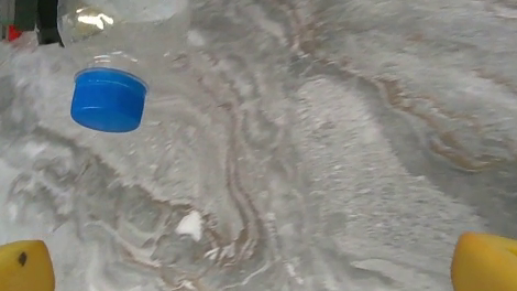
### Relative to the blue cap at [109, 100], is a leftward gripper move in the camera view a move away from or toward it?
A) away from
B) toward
B

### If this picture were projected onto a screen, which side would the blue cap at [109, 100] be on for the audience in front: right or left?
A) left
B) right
A

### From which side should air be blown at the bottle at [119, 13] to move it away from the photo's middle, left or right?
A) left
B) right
B

